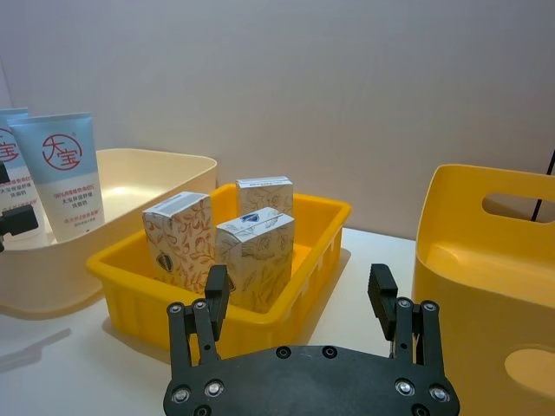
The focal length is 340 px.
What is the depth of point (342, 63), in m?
0.446
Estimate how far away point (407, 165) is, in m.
0.462
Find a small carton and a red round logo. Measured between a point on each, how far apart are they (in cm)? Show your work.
Small carton: pixel (253, 242), depth ≈ 26.8 cm
Red round logo: pixel (62, 153), depth ≈ 35.7 cm
Difference across the image ≈ 22.5 cm
Depth difference = 35.7 − 26.8 = 8.9 cm
Straight-line distance = √(difference across the image² + depth difference²) = √(22.5² + 8.9²) = 24.2 cm
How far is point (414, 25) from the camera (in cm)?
40.1
